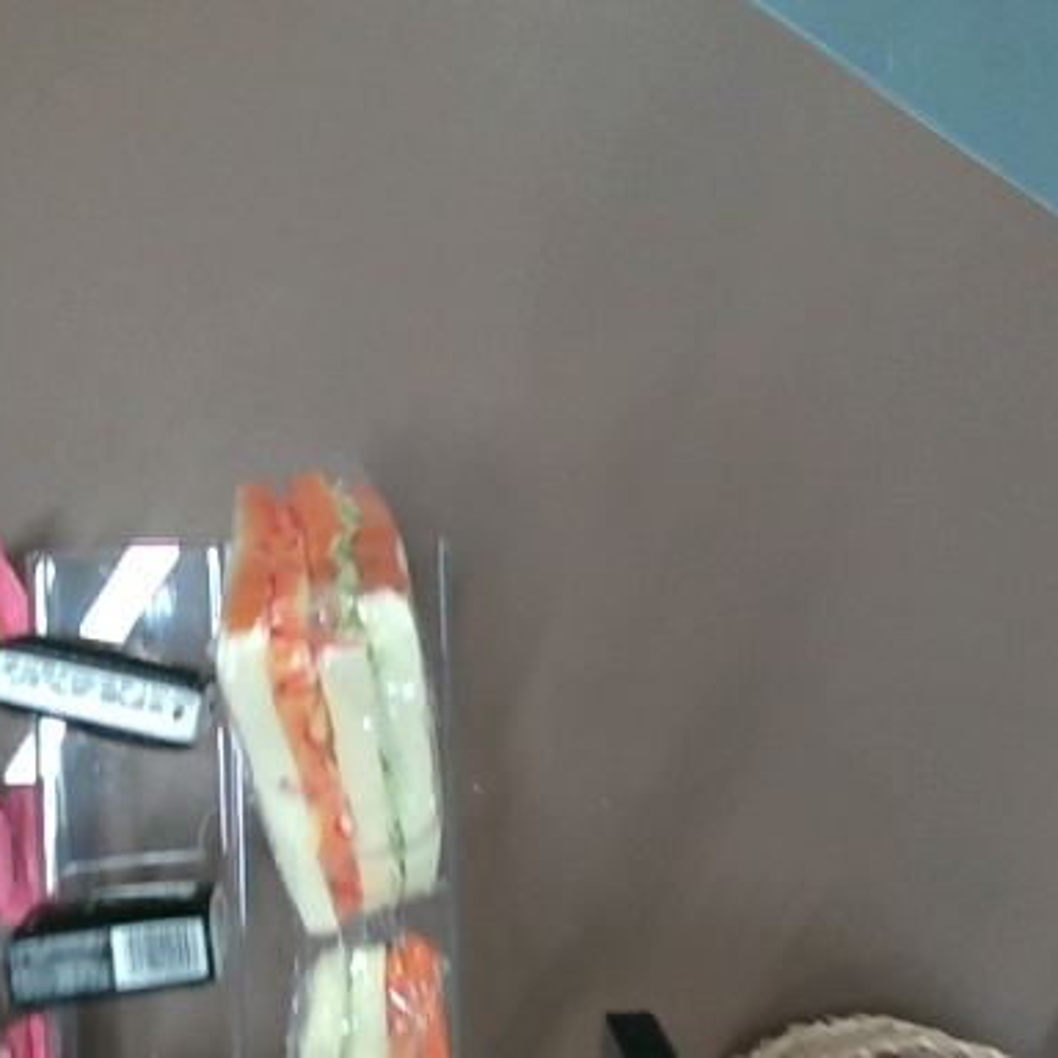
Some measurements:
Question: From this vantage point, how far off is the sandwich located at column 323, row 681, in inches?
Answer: Depth: 10.7 inches.

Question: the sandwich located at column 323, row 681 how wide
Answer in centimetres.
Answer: Somewhere near 5.2 centimetres.

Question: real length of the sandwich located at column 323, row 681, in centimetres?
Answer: I'd put the sandwich located at column 323, row 681 at 14.0 centimetres.

